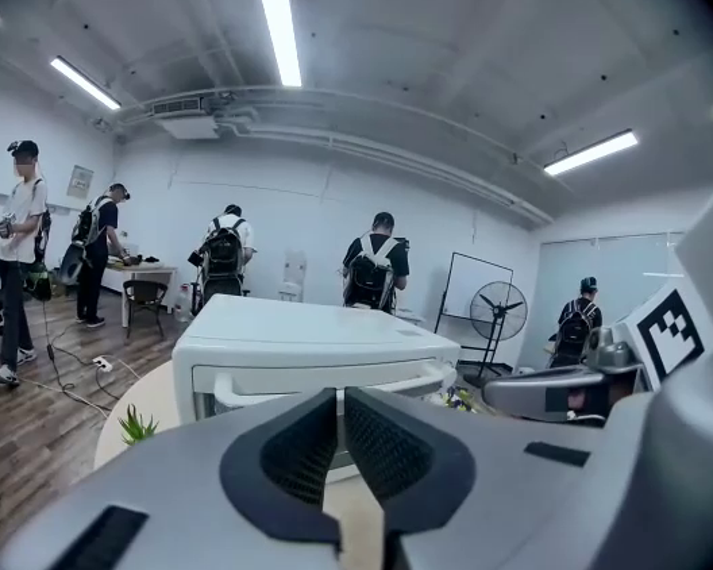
How far away does the toaster oven @ <313, 346> sit from the point where this was shot? [meters] Reply in plain English.
The depth is 0.22 meters.
Distance of the toaster oven @ <313, 346> relative to the surface at <160, 308>? [meters] Reply in plain English.
That's roughly 3.65 meters.
How far away from the viewer does the surface at <170, 270> sit? [meters] Reply in plain English.
Its depth is about 2.23 meters.
How far is the surface at <466, 245> away from the surface at <170, 270>? [meters] Reply in plain English.
I'd say 4.50 meters.
